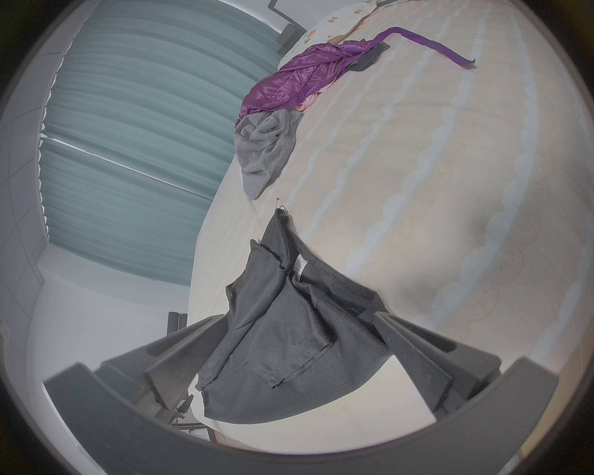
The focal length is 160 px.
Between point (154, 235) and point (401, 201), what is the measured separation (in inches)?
89.88

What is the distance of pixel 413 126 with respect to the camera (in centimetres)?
11.9

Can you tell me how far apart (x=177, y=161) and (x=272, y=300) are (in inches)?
65.64

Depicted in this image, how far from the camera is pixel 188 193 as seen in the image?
1423mm

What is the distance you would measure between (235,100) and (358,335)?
1.66 m

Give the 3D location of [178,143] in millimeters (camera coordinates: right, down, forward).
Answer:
(-1056, -841, 1093)

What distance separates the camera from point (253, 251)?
0.899ft

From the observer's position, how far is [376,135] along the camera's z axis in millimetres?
152

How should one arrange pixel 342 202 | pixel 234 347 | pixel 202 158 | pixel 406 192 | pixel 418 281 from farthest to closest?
1. pixel 202 158
2. pixel 234 347
3. pixel 342 202
4. pixel 406 192
5. pixel 418 281

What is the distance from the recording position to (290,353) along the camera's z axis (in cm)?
14.1

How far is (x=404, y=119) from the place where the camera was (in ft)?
0.42

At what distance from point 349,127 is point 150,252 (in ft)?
8.11

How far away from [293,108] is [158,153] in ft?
4.99

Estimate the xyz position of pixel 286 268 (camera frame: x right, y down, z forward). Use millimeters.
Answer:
(-12, 35, 184)

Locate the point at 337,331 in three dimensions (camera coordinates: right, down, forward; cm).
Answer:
(3.3, 7.6, 11.7)

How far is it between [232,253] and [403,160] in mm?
404

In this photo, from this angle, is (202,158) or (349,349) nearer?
(349,349)

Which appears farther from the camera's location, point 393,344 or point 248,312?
point 248,312

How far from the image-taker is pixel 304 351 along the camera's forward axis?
131mm

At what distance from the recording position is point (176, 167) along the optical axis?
1.22 metres

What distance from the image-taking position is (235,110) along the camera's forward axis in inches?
43.58

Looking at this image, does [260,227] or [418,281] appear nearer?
[418,281]

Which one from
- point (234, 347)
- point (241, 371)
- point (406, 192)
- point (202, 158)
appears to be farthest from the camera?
point (202, 158)
